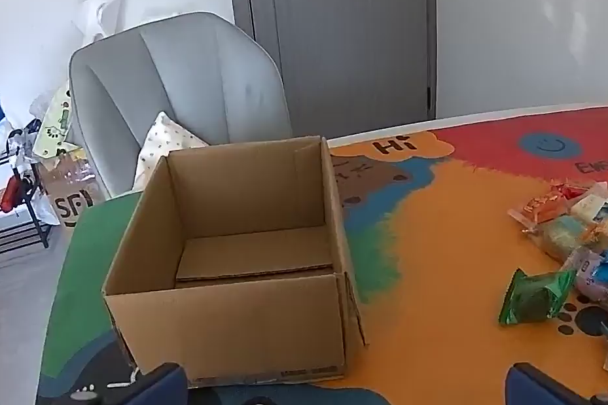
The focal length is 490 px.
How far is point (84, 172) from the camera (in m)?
1.572
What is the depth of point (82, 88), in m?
0.764
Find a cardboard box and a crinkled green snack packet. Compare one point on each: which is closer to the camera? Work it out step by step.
Cardboard box: pixel (221, 305), depth ~ 28.1 cm
Crinkled green snack packet: pixel (534, 299), depth ~ 35.4 cm
Depths: 28.1 < 35.4
Closer to the camera: cardboard box
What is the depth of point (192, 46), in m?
0.940
